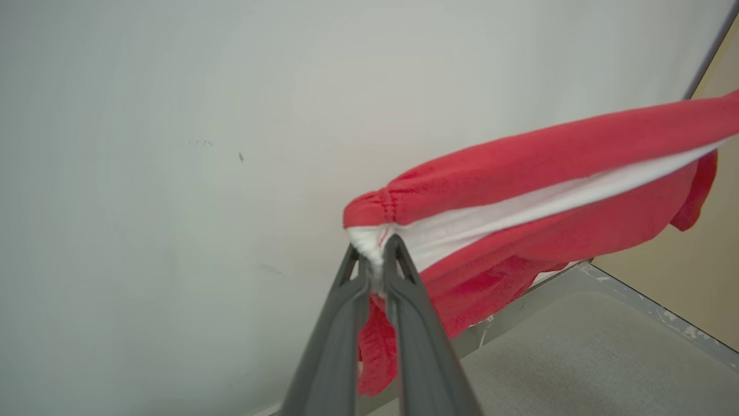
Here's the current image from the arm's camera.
Find the depth of the wall located at [145, 174]. Answer in metres. Round it. Reply in plain English. Looks like 0.23 metres.
Depth comparison between the spot at pixel [258, 47] and the spot at pixel [574, 26]: which is farther? Reply in plain English. The spot at pixel [574, 26], by depth.
Is the spot at pixel [198, 301] more in the foreground than the spot at pixel [617, 37]? Answer yes or no. Yes.
What's the 3D distance the spot at pixel [617, 37] to the wall located at [145, 174] in metres? Round it. Reply in plain English. They're about 0.58 metres apart.
How far into the scene is the spot at pixel [540, 117], counting from the camera in metres? Round it. Reply in plain English. The depth is 0.38 metres.
Find the real distance, not the image one, between the spot at pixel [589, 40] and the spot at pixel [198, 301]. Answer in metres. Round it. Reply in plain English. About 0.57 metres, straight-line.
how far apart the spot at pixel [574, 26] and the spot at pixel [429, 145]
Answer in metres. Round it. Reply in plain English. roughly 0.24 metres
